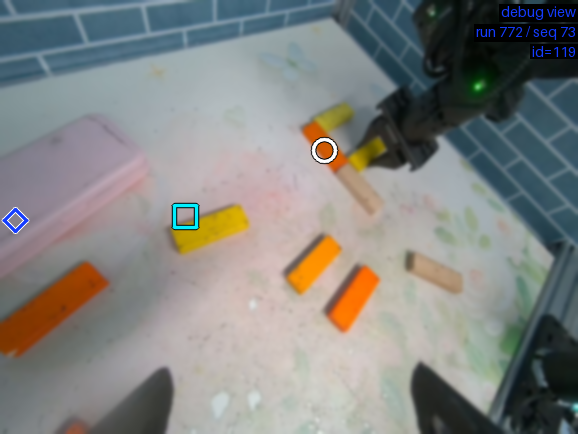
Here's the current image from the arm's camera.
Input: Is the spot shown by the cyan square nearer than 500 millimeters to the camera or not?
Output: Yes
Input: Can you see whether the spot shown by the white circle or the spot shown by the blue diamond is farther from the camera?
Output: spot shown by the white circle
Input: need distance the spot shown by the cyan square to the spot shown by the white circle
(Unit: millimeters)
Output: 232
